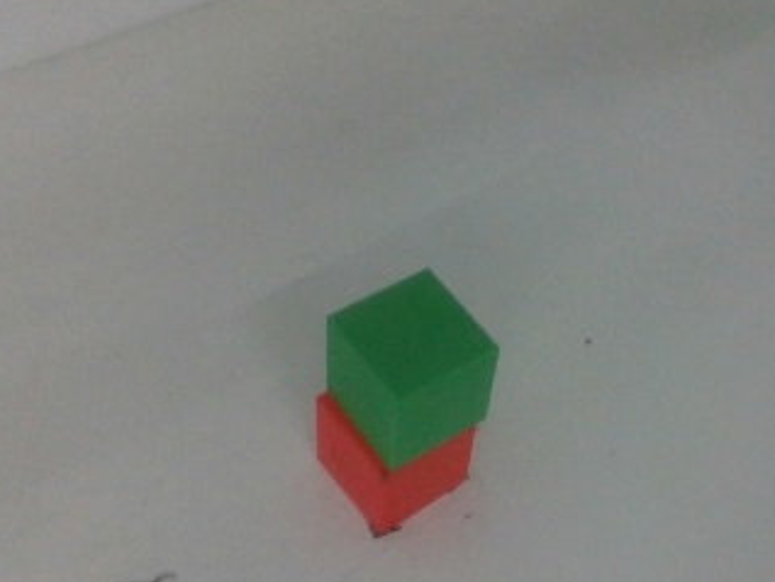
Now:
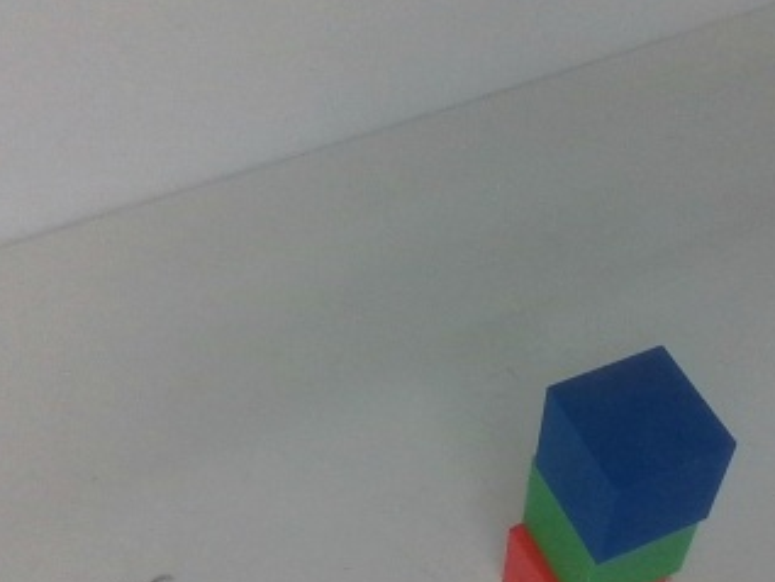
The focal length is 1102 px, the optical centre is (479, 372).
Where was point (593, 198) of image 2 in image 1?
[382, 79]
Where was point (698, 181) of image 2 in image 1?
[485, 57]
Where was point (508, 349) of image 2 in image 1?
[305, 233]
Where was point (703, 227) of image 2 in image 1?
[493, 101]
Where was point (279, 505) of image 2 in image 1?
[74, 405]
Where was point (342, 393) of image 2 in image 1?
[134, 288]
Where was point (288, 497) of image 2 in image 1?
[84, 397]
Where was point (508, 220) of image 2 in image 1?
[296, 105]
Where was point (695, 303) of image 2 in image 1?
[491, 175]
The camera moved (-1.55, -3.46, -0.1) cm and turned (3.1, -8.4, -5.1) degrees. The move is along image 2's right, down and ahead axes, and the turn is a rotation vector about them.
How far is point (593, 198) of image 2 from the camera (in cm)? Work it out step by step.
In image 1: (382, 79)
Lens distortion: small
Corrected for the turn = (382, 79) rotated by (-3.1, 8.4, 5.1) degrees = (567, 142)
Disparity in y = 142 − 198 = -56 px
Pixels from centre = 142 − 372 = -230 px
Depth = (focal length × move down − pixels from centre × move ahead) / disparity = (1102 × (-3.46) − (-230) × (-0.1)) / (-56) = (-3812.92 − 23) / (-56) = -3835.92 / (-56) = 68.5 cm
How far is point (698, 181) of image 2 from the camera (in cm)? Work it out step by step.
In image 1: (485, 57)
Lens distortion: small
Corrected for the turn = (485, 57) rotated by (-3.1, 8.4, 5.1) degrees = (672, 126)
Disparity in y = 126 − 181 = -55 px
Pixels from centre = 126 − 372 = -246 px
Depth = (focal length × move down − pixels from centre × move ahead) / disparity = (1102 × (-3.46) − (-246) × (-0.1)) / (-55) = (-3812.92 − 24.6) / (-55) = -3837.52 / (-55) = 69.8 cm
